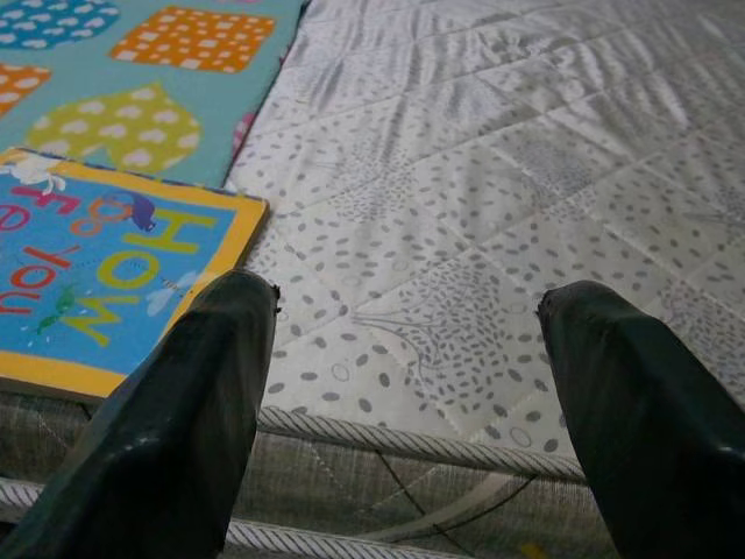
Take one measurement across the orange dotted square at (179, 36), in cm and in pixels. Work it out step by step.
Real size ≈ 13.8 cm
Edges: (131, 31), (259, 46)
Apparent size = √((259 - 131)² + (46 - 31)²) = 129 px
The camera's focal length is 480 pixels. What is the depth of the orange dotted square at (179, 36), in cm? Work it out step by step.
Depth = focal length × real size / apparent size = 480 × 13.8 / 129 = 51.3 cm
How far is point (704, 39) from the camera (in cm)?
64.7
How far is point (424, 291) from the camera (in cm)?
30.1
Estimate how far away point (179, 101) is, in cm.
42.2
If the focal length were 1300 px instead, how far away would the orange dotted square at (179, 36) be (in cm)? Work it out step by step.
Depth = focal length × real size / apparent size = 1300 × 13.8 / 129 = 139.1 cm
